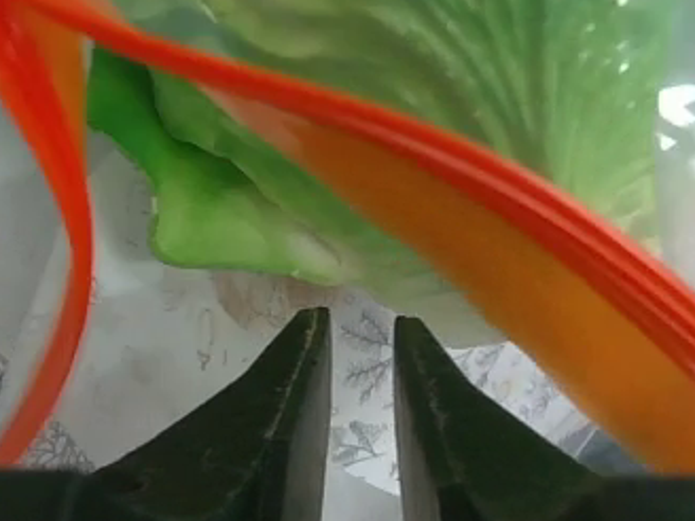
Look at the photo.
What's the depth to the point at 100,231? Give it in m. It's 0.181 m away.
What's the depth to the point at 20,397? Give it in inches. It's about 7.1 in away.
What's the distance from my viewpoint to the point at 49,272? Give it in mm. Around 176 mm.
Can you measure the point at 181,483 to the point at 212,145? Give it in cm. Approximately 9.1 cm.
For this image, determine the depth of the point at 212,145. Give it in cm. Close to 15.6 cm.
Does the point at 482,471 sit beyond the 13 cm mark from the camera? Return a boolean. False
